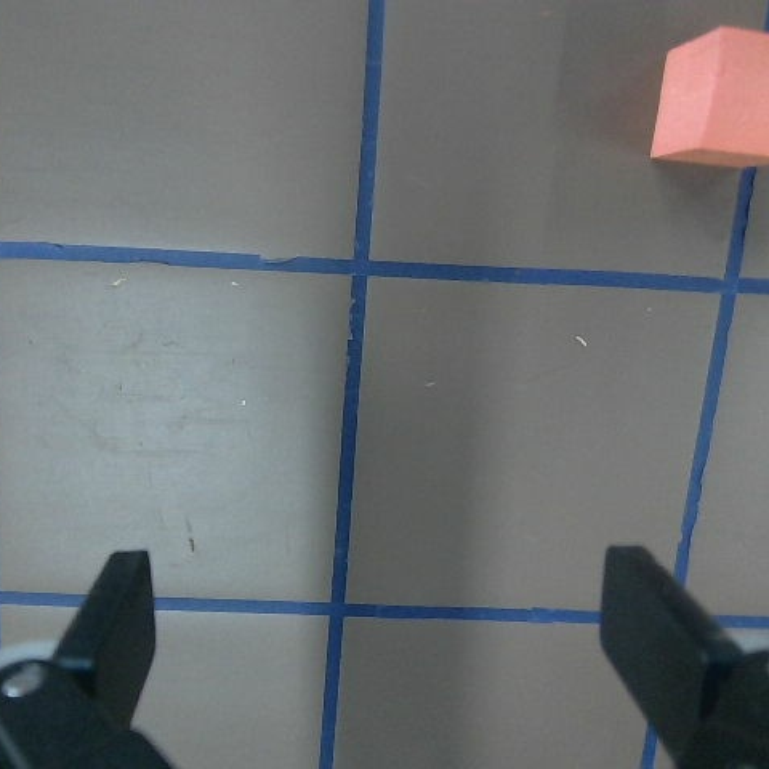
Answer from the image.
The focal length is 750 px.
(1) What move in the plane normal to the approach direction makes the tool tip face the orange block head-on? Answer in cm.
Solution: Right 20.4 cm; up 14.3 cm.
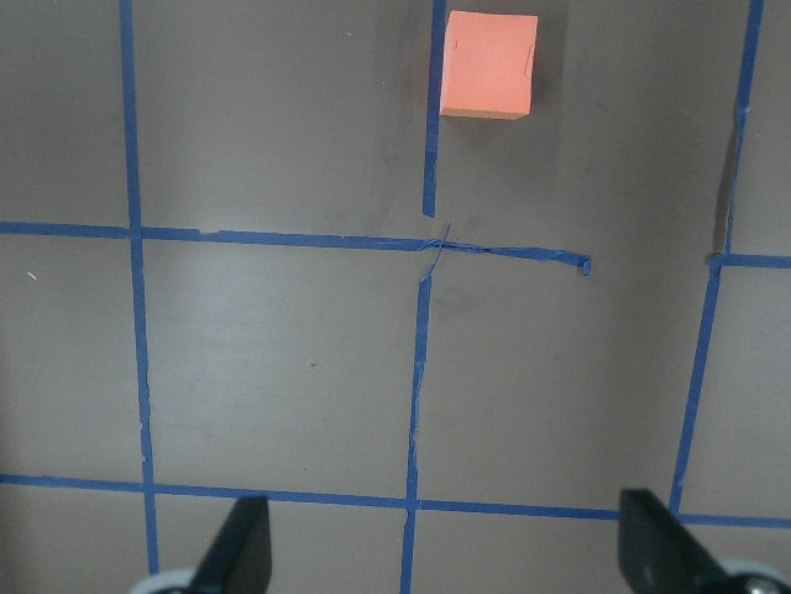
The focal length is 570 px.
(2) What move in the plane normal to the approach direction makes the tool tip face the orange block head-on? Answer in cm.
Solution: Right 4.8 cm; up 20.1 cm.
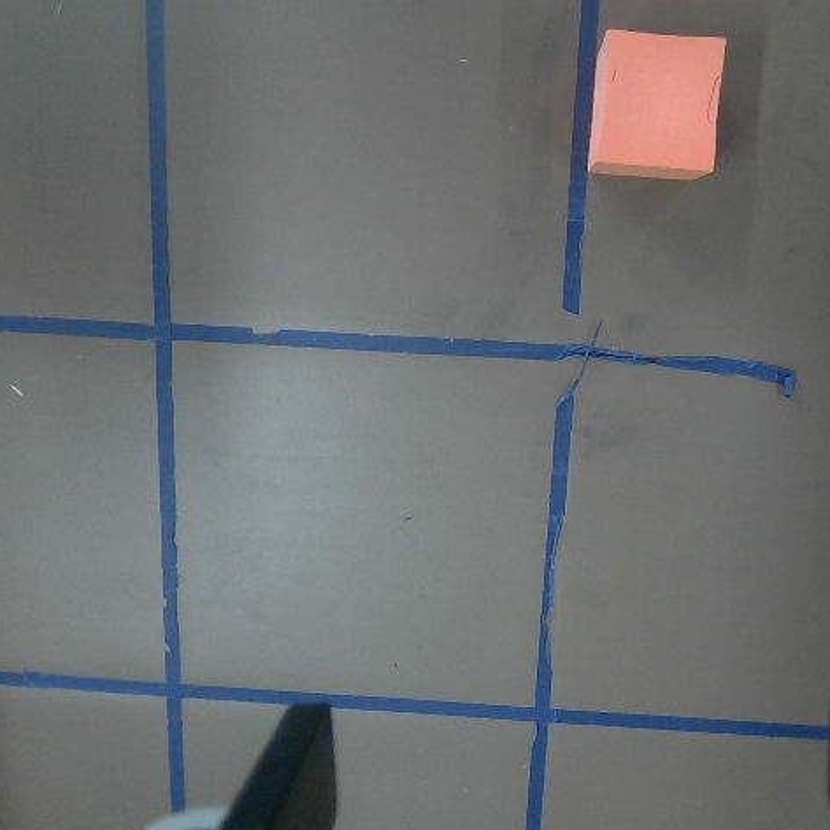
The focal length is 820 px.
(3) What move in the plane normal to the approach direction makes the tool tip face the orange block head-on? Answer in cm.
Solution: Right 5.4 cm; up 20.0 cm.
